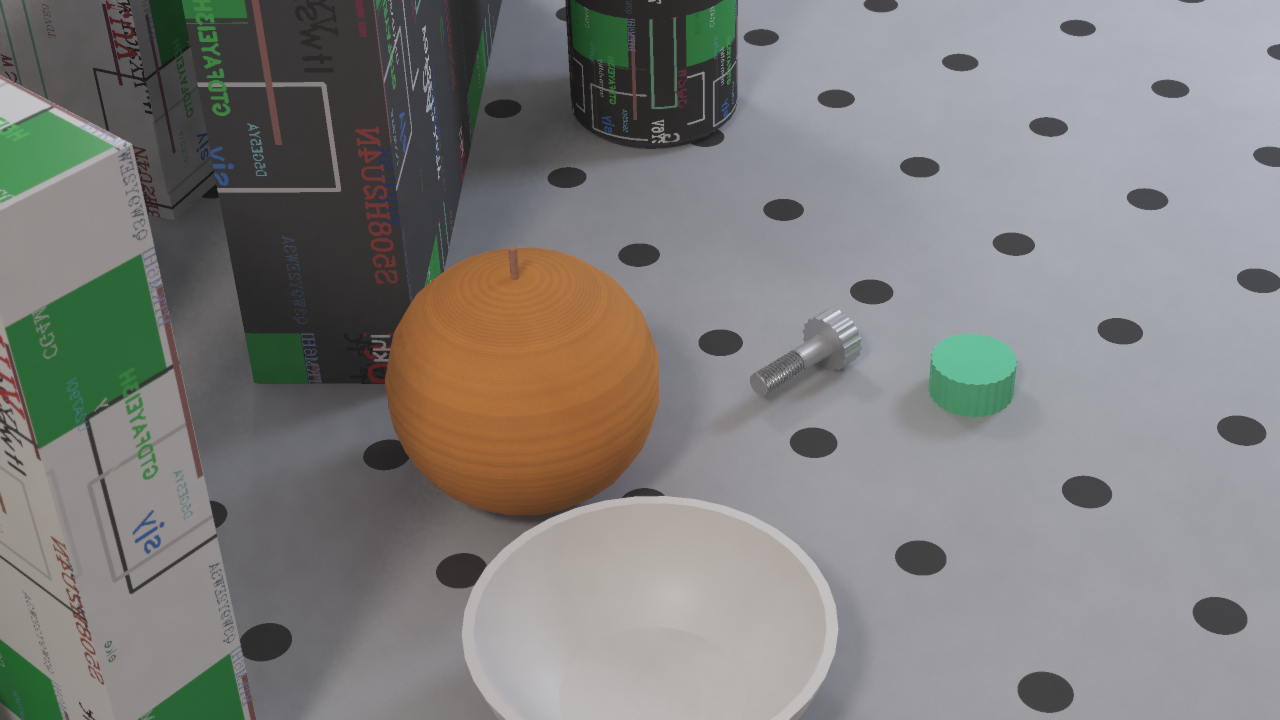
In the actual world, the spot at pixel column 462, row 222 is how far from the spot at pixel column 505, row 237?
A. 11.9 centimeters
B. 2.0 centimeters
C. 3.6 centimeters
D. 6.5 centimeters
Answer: B
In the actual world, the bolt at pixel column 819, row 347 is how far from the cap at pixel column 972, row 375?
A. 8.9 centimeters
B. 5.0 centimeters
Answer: B
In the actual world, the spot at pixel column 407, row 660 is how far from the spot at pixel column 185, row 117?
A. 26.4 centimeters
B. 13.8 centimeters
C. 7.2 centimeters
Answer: A
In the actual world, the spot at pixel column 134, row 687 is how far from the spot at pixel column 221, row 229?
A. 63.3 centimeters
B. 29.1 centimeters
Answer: B
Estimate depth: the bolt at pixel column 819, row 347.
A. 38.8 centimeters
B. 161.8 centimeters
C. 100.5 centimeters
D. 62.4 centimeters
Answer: D
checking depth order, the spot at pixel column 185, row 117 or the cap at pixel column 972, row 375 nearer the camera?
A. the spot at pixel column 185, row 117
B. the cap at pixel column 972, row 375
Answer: B
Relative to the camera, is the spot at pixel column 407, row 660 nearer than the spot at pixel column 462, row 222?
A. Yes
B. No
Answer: A
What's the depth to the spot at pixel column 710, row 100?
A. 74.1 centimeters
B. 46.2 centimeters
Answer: A
